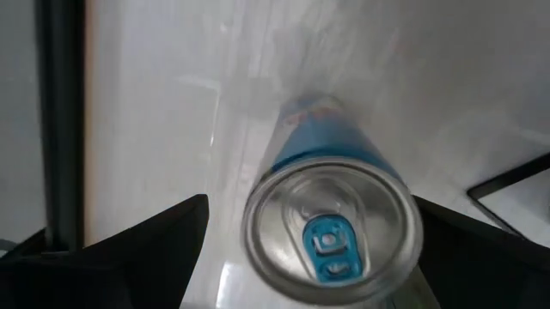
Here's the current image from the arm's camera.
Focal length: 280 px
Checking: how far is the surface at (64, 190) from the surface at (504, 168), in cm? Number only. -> 34.8
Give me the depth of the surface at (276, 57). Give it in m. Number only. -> 0.190
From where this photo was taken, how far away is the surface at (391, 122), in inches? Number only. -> 8.0
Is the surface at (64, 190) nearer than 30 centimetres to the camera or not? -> yes
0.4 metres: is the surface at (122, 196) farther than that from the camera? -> no
